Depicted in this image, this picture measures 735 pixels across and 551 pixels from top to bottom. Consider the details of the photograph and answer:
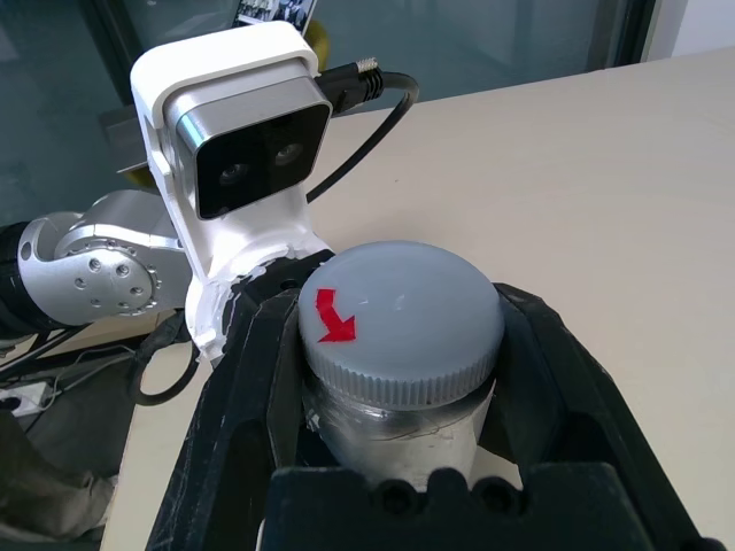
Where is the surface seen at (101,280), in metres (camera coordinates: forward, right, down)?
(0.189, -0.109, 0.003)

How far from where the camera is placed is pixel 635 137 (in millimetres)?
518

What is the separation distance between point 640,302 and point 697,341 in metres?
0.044

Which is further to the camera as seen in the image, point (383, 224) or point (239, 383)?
point (383, 224)

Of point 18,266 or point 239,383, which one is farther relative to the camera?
point 18,266

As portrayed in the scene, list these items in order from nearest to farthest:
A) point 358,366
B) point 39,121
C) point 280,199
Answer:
point 358,366 < point 280,199 < point 39,121

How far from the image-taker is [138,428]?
0.928ft

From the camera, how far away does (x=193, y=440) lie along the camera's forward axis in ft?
0.248

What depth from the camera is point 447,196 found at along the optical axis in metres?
0.470

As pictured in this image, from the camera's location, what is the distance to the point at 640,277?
0.335 meters

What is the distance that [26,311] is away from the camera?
0.664ft

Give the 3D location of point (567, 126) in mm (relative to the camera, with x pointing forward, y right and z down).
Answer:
(567, 260, -186)

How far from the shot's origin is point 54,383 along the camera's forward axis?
4.286ft

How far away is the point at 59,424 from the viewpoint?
3.919 feet

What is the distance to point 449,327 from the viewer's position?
0.110 metres

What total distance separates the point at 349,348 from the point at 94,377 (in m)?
1.473

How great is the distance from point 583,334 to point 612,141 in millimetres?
324

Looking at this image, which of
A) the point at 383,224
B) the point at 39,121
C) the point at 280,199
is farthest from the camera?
the point at 39,121

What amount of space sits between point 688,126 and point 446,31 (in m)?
0.734

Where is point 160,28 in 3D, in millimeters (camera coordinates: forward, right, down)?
(1047, -468, -575)

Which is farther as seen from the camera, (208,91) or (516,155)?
(516,155)

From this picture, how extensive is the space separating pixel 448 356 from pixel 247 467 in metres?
0.050

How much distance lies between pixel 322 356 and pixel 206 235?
0.080 metres
